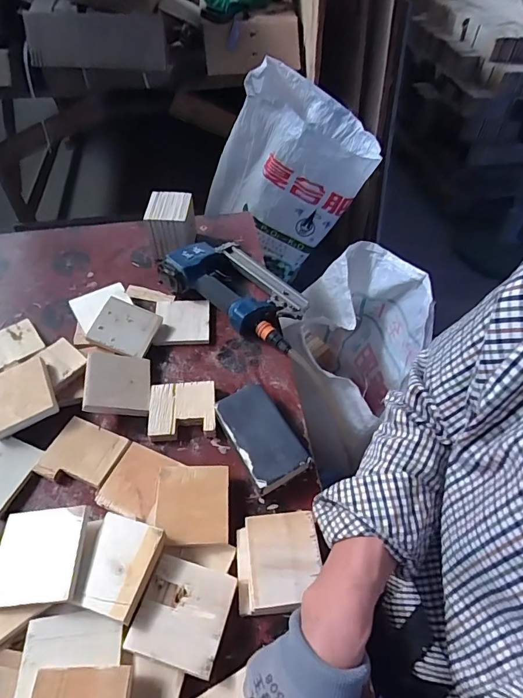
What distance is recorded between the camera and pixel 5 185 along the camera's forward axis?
60.11 inches

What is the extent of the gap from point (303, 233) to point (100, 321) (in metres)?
0.765

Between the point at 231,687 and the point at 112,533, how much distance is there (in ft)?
0.620

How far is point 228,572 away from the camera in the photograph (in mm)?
469

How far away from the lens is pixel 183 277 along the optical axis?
70.6 centimetres

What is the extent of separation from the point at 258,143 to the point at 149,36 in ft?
1.312

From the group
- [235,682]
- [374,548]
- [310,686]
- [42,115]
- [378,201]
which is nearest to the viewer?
[310,686]

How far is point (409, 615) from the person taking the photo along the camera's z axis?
1.576 ft

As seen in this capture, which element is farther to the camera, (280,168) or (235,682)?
(280,168)

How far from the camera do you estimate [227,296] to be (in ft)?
2.378

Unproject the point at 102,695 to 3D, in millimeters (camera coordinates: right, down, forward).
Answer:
(-137, 299, 370)

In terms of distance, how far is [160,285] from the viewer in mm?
751

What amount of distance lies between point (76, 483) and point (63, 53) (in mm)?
1198

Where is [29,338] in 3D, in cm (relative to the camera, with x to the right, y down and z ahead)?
(-36.0, -1.6, 66.2)

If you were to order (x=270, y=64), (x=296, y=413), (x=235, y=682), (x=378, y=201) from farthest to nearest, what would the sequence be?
1. (x=378, y=201)
2. (x=270, y=64)
3. (x=296, y=413)
4. (x=235, y=682)

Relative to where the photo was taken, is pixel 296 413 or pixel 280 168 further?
pixel 280 168

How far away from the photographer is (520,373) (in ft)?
0.874

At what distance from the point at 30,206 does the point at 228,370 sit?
1.359 metres

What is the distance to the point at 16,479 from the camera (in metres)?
0.532

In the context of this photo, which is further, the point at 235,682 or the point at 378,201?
the point at 378,201

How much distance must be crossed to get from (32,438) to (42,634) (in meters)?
0.236

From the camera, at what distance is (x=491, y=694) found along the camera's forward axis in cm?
33.3

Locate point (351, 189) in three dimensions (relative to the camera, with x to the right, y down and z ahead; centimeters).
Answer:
(23.9, -42.2, 113.5)
